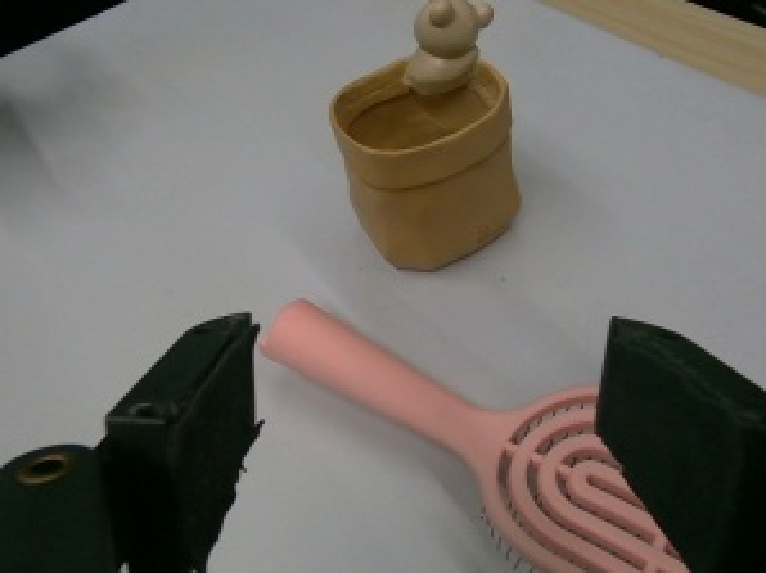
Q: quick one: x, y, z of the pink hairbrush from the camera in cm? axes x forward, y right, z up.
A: (17.8, 6.2, -6.6)
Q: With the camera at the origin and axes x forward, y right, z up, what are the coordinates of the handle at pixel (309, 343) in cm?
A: (23.1, -2.6, -1.4)
